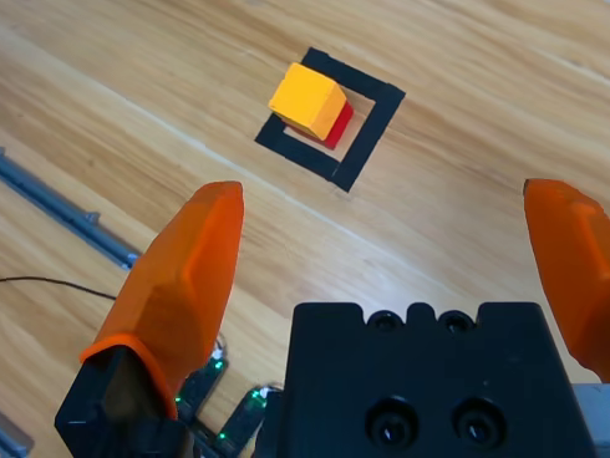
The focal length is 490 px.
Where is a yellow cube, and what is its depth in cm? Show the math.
Position in the image: (308, 100)
Endpoints: (281, 84), (337, 117)
Apparent size = √((337 - 281)² + (117 - 84)²) = 65 px
Actual size ≈ 5.0 cm
Distance from the camera = focal length × actual size / apparent size = 490 × 5.0 / 65 = 37.7 cm
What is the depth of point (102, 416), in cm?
7.3
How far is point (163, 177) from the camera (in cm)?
45.7
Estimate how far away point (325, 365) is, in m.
0.07
